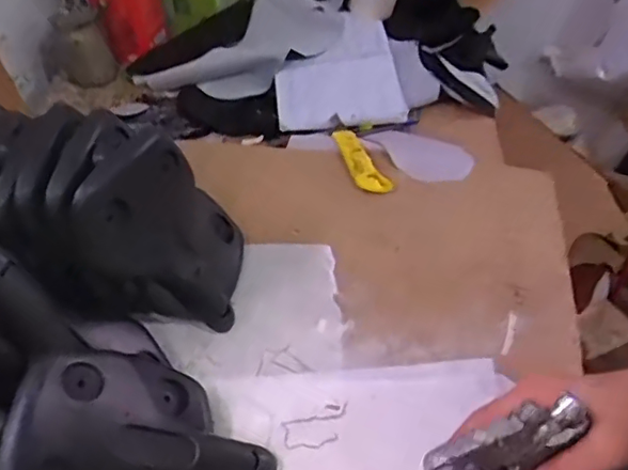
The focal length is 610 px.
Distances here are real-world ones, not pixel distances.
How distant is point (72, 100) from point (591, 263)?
1224 mm

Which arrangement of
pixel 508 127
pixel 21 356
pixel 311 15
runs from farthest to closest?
pixel 311 15
pixel 508 127
pixel 21 356

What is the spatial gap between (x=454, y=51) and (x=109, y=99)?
0.67 m

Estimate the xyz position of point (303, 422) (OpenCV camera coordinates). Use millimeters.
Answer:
(-11, 205, 664)

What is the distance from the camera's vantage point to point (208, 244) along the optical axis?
740 millimetres

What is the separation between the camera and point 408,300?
0.74 m

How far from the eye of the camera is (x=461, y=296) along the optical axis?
0.75 m

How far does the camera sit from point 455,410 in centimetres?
64.5

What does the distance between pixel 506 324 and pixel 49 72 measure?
1039 mm

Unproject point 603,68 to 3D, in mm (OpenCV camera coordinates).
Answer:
(721, -413, 1511)

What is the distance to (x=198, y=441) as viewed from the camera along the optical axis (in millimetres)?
594

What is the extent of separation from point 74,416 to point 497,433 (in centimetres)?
38.0

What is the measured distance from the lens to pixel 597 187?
1.19 m

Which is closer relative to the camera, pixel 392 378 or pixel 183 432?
pixel 183 432

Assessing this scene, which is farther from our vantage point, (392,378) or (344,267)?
(344,267)

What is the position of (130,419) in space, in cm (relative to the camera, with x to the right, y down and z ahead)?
(-17.4, 17.5, 57.7)

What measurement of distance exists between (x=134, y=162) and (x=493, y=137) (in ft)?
2.13

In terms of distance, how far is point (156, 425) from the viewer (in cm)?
58.7

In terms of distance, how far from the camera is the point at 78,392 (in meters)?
0.56

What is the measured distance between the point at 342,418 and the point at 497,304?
0.810 ft

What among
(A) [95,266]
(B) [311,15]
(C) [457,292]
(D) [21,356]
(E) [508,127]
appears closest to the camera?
(D) [21,356]

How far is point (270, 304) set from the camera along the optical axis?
76.8cm
